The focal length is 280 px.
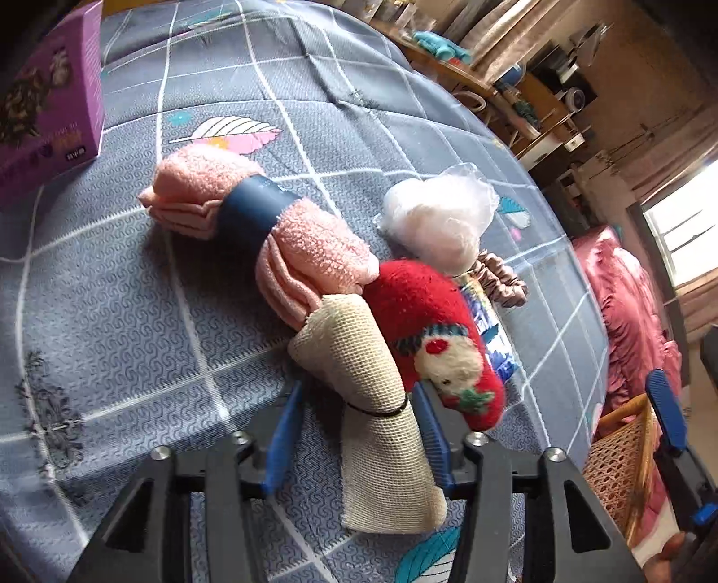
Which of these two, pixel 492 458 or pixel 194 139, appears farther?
pixel 194 139

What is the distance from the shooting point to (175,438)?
0.090m

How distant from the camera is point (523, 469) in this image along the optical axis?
6.3cm

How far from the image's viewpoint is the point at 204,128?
0.146 meters

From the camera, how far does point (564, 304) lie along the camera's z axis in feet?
0.921

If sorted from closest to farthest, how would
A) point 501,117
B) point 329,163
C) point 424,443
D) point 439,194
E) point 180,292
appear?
point 424,443 < point 180,292 < point 439,194 < point 329,163 < point 501,117

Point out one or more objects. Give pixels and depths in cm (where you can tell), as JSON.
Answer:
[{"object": "snowman", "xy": [430, 335], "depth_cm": 11.1}, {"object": "beige mesh cloth roll", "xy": [376, 403]}, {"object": "purple box", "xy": [50, 99]}, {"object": "white plastic-wrapped puff", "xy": [440, 215], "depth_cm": 13.9}, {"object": "blue band", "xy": [269, 228]}]

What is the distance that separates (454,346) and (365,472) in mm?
64

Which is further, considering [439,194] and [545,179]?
[545,179]

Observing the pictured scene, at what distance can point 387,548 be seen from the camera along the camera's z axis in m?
0.105

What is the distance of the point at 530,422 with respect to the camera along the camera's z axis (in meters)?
0.175

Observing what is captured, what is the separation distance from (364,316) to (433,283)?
0.045 m

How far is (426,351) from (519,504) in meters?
0.164

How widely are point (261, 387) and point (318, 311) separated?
4.6 cm

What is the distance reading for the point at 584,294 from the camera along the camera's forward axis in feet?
1.103

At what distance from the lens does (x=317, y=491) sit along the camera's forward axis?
0.107 metres

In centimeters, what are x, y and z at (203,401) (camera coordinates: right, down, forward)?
(-6.7, 3.8, 10.2)

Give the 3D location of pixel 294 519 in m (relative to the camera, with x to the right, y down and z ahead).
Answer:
(-0.028, 0.094, 0.097)
